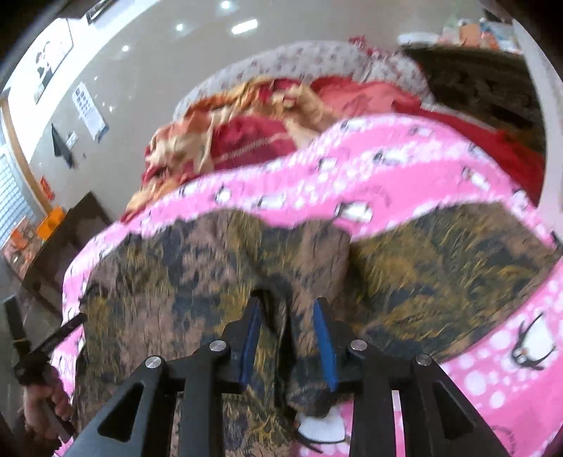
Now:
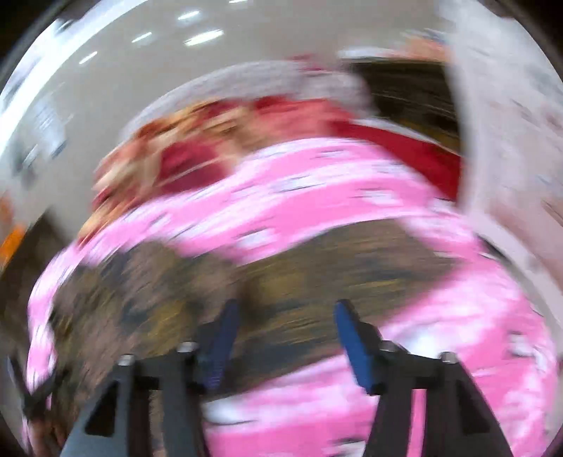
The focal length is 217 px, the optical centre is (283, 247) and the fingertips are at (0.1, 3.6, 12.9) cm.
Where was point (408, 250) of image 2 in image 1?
[519, 237]
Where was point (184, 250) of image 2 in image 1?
[273, 219]
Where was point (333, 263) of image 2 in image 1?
[449, 244]
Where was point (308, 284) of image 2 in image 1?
[426, 267]
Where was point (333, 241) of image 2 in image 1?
[445, 220]
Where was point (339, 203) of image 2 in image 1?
[434, 181]
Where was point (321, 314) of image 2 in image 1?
[449, 302]
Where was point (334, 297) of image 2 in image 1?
[459, 283]
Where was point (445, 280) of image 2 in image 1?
[556, 270]
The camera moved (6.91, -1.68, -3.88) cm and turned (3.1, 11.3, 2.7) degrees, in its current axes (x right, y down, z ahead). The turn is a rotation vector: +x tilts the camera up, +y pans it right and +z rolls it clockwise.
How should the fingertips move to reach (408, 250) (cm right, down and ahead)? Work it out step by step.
Match in image 1: (519, 237)
Lens distortion: too large to triangulate
Depth ≈ 20.7 cm
Right of the camera ≈ 13.5 cm
Down from the camera ≈ 0.4 cm
Offset = (right, down, depth) - fingertips = (13.5, 0.4, 20.7) - (0.1, 3.6, 12.9) = (13.4, -3.2, 7.8) cm
Between the fingers? no
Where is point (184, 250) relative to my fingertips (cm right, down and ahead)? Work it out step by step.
Match in image 1: (273, 219)
Lens distortion: too large to triangulate
Depth ≈ 28.9 cm
Right of the camera ≈ -14.2 cm
Down from the camera ≈ 0.4 cm
Offset = (right, down, depth) - fingertips = (-14.2, 0.4, 28.9) - (0.1, 3.6, 12.9) = (-14.3, -3.2, 16.0) cm
Between the fingers? no
